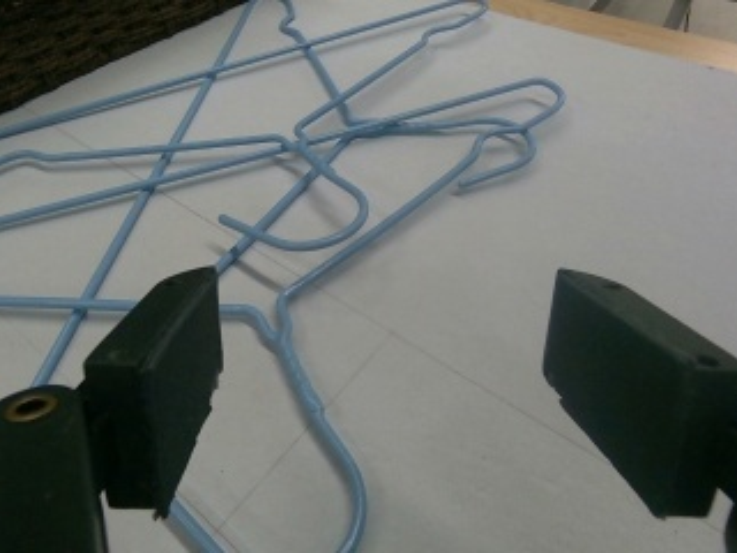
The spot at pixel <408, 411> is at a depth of 17.5cm.
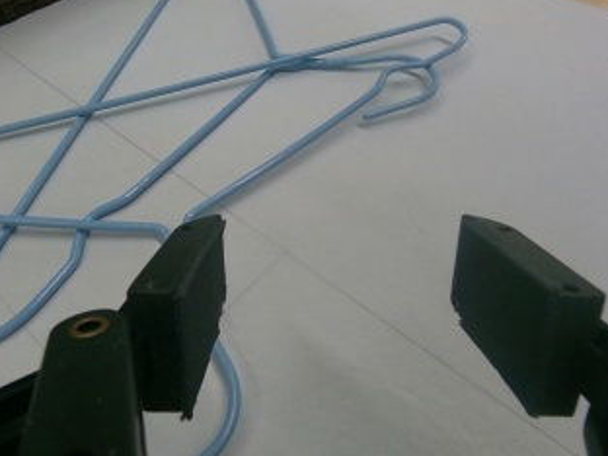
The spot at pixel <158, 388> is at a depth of 7.1cm.
